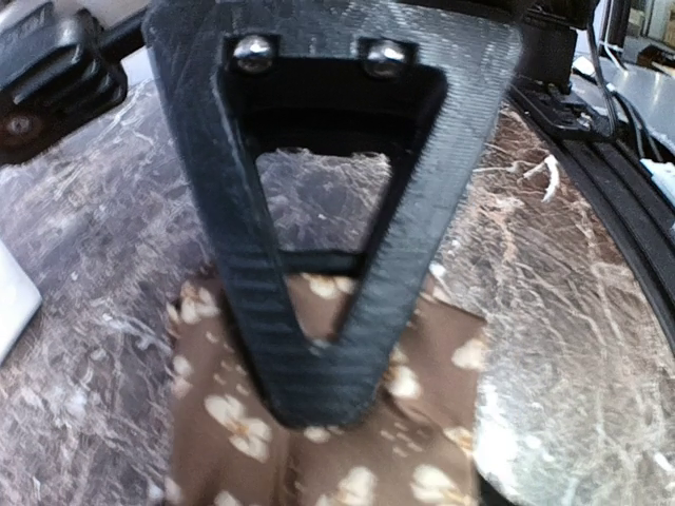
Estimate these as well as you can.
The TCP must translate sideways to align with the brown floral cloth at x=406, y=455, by 10 millimeters to the right.
